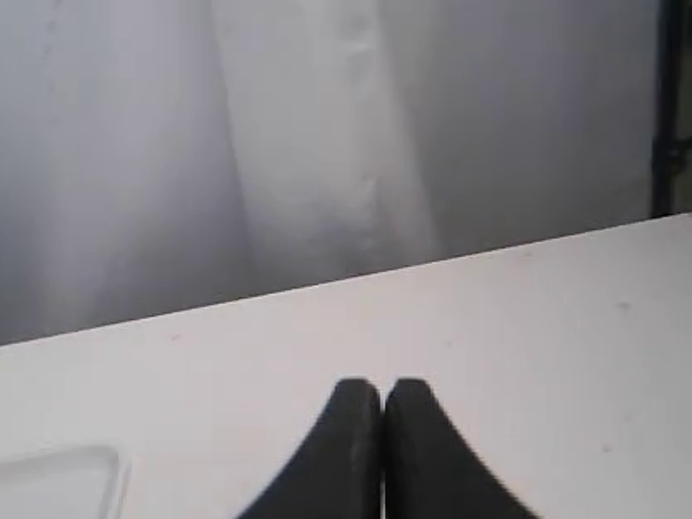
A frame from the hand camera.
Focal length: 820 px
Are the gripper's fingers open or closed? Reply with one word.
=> Closed
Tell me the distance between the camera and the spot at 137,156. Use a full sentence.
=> Along the camera's viewing axis, the spot at 137,156 is 81.6 centimeters out.
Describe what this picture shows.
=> A mostly bare white tabletop with the dark tips of a gripper at the bottom, part of a white tray-like object in the lower left corner, and a grey sheet or curtain behind.
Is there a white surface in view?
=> Yes, there is.
